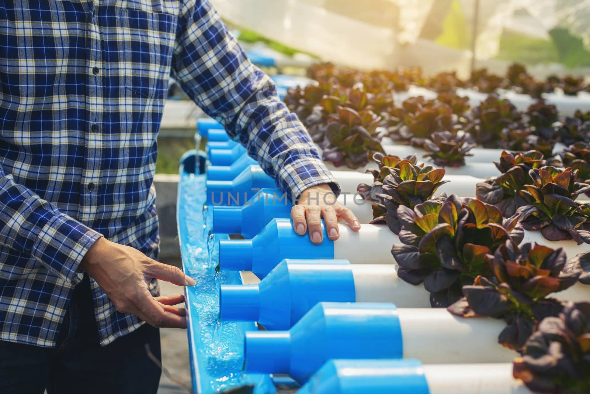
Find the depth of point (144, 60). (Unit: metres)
1.356 m
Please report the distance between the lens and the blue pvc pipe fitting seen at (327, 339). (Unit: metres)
0.847 m
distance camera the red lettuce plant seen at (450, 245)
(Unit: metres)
0.961 m
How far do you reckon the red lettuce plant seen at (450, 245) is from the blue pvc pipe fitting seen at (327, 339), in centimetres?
21.5 cm
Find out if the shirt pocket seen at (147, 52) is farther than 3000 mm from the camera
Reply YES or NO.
NO
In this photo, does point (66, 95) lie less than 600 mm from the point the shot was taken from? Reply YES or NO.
NO
